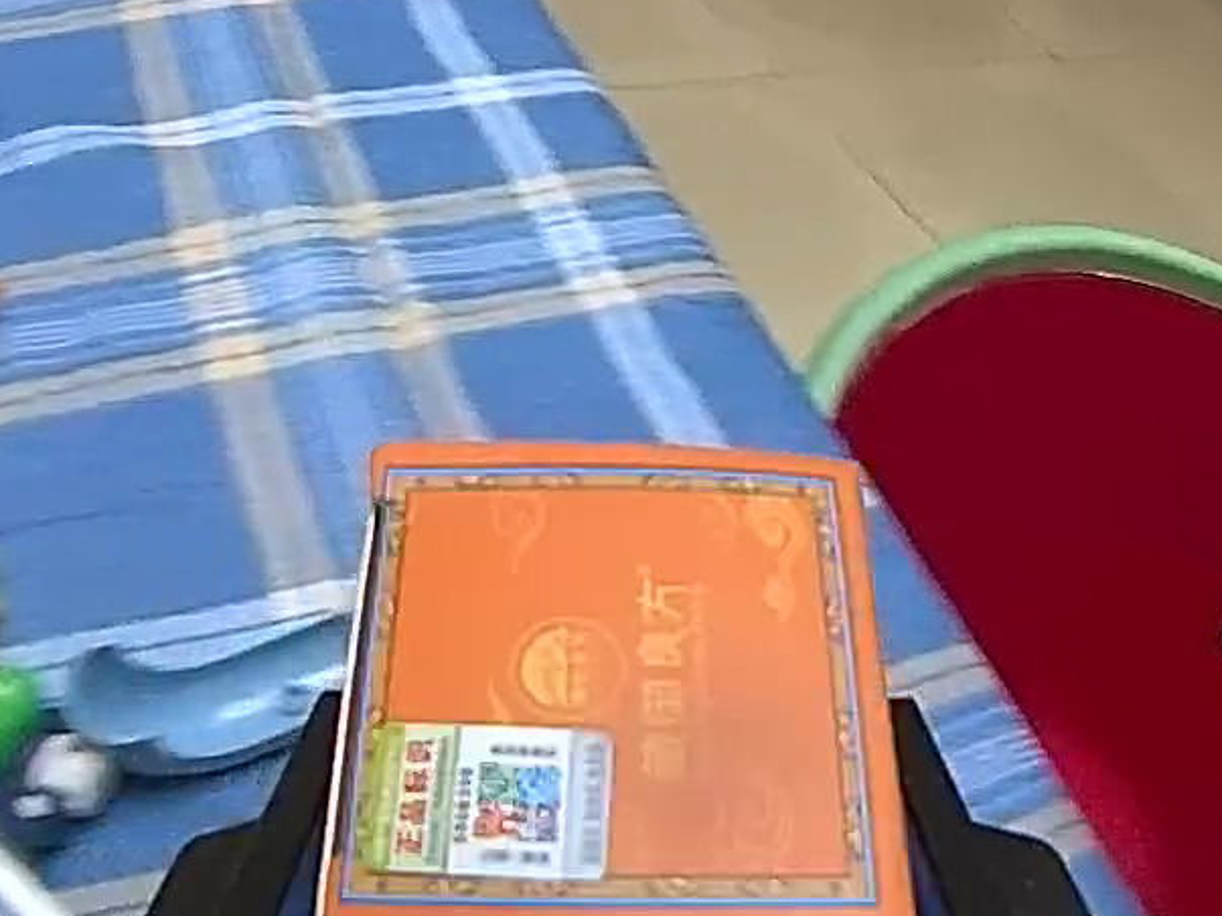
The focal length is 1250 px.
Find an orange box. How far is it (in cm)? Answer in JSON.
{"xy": [621, 817], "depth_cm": 8.7}
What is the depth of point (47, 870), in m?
0.171
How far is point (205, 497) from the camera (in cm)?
22.7
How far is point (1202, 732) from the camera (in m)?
0.440
